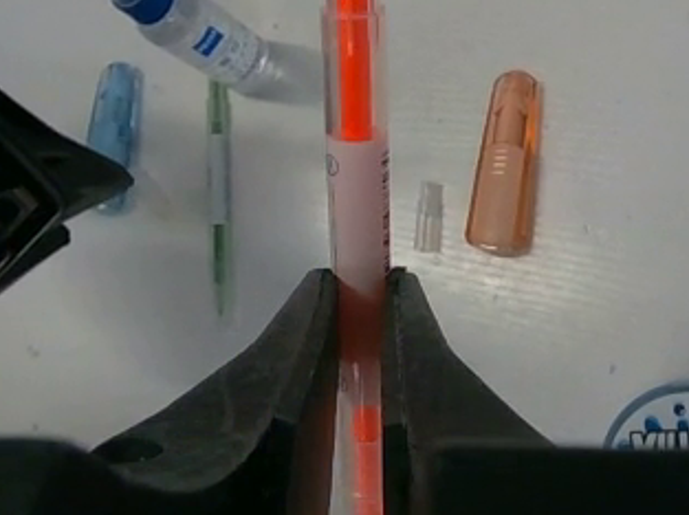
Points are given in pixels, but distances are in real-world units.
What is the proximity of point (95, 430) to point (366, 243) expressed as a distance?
0.36 meters

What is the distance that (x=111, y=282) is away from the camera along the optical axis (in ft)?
1.55

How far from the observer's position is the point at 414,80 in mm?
420

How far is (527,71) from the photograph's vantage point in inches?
15.69

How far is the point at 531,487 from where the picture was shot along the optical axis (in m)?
0.03

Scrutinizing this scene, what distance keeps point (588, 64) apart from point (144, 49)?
0.25 meters

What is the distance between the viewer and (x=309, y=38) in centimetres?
44.7

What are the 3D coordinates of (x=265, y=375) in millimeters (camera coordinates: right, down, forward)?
(-9, 13, 99)

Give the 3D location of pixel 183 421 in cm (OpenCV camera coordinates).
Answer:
(-1.5, 1.6, 8.6)

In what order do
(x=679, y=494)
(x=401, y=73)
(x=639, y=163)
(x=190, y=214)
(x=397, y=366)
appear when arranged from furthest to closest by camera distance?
(x=190, y=214), (x=401, y=73), (x=639, y=163), (x=397, y=366), (x=679, y=494)

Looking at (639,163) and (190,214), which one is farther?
(190,214)

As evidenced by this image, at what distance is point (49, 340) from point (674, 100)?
0.35 m

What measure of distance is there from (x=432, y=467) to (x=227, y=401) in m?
0.06

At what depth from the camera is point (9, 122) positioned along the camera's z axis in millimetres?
346

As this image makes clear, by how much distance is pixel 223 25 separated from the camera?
1.324 feet

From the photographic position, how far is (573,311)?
376 millimetres

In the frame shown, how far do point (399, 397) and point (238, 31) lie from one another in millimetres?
353

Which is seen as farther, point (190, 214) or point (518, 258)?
point (190, 214)

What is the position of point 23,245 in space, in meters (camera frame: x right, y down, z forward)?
(-0.120, -0.005, 0.330)

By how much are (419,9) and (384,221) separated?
312mm

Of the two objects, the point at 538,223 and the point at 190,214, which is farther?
the point at 190,214

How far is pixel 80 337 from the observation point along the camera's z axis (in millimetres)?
477

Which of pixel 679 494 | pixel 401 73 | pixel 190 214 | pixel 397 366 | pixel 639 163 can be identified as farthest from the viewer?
pixel 190 214
